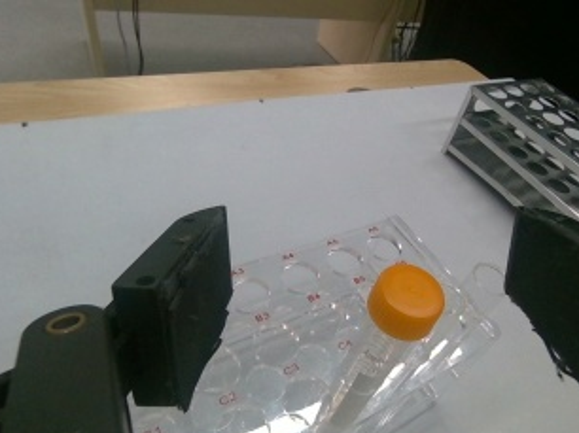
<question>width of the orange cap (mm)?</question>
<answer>Roughly 19 mm.</answer>
